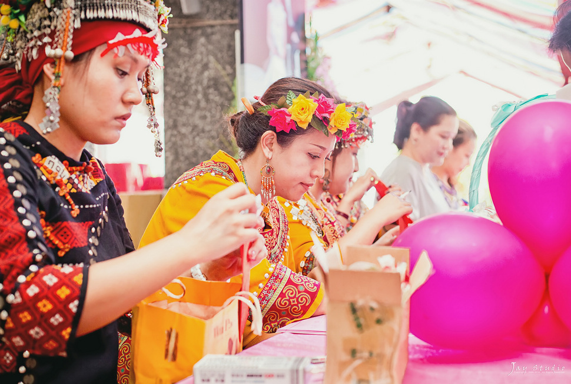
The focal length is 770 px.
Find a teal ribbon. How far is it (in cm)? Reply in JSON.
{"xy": [490, 138], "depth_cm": 155.0}
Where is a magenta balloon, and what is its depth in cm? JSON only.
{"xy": [471, 280], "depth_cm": 120.6}
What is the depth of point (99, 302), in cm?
113.8
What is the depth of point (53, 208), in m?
1.252
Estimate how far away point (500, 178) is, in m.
1.282
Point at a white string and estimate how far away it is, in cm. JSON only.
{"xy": [252, 307], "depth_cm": 125.9}
